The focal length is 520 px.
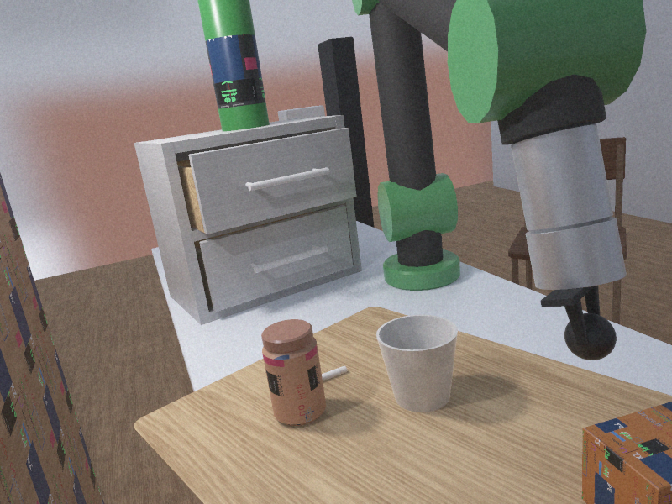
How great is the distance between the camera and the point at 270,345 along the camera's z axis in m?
0.55

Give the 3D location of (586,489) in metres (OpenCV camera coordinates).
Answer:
(0.201, 0.190, 0.417)

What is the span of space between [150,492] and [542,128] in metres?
1.77

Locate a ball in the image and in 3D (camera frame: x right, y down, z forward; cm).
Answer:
(595, 336), at (21.2, 6.9, 42.4)

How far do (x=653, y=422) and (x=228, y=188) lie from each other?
626 millimetres

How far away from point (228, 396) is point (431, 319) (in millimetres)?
269

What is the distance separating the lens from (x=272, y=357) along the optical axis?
1.796 feet

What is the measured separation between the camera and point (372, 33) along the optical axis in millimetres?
871

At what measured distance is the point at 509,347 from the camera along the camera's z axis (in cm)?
67.6

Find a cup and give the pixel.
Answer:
[419, 368]

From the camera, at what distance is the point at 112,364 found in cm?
268.1

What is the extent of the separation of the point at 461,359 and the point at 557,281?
0.27 meters

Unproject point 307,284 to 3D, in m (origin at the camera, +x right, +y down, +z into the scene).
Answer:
(-0.053, 0.061, 0.983)

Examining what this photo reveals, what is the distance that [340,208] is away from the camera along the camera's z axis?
97.8cm

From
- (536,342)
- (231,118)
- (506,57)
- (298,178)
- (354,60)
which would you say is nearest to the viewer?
(506,57)

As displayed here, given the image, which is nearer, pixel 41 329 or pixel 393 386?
pixel 393 386

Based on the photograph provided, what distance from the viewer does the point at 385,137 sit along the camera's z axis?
0.90 metres

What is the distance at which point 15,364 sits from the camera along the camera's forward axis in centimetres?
102.8

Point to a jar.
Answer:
(293, 372)

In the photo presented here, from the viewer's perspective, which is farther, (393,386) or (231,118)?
(231,118)
